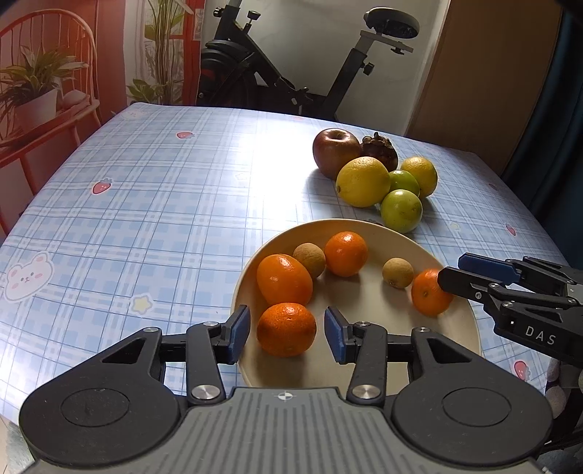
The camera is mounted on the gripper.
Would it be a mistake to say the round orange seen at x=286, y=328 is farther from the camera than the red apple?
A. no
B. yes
B

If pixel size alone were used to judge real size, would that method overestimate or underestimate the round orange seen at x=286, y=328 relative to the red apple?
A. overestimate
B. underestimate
A

